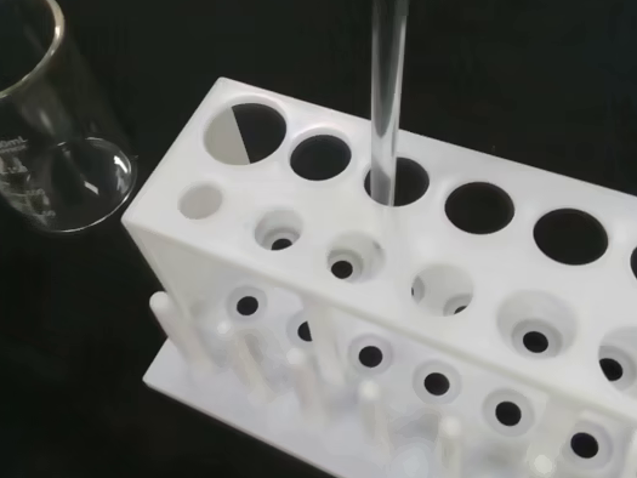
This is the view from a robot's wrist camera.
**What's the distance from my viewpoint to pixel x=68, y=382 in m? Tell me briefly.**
Approximately 0.325 meters.

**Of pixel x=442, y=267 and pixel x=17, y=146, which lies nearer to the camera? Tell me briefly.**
The nearer one is pixel x=442, y=267.

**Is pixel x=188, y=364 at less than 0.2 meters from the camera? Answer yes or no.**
No

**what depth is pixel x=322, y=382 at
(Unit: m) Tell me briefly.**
Pixel x=322, y=382 sits about 0.299 meters away.

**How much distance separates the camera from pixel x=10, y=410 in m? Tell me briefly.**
Depth: 0.321 meters.

